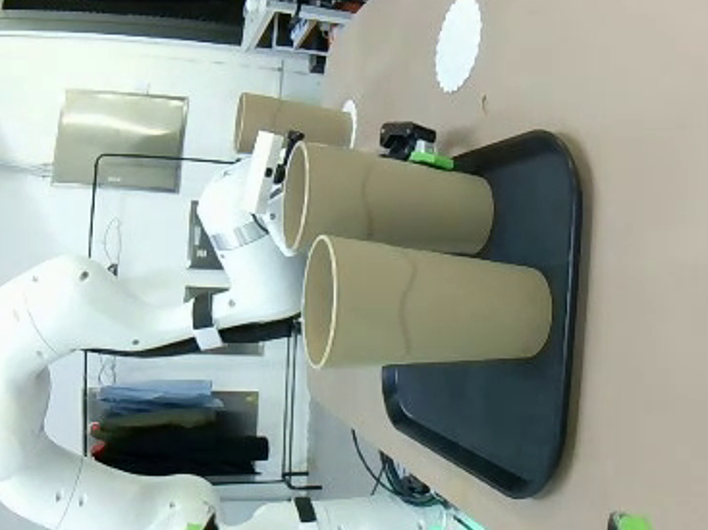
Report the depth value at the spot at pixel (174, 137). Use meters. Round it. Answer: 4.24
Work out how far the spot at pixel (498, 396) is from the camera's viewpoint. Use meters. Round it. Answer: 0.53
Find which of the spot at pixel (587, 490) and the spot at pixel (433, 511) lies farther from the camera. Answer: spot at pixel (433, 511)
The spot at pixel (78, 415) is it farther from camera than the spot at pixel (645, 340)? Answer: Yes
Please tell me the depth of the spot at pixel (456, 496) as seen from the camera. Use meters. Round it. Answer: 0.59
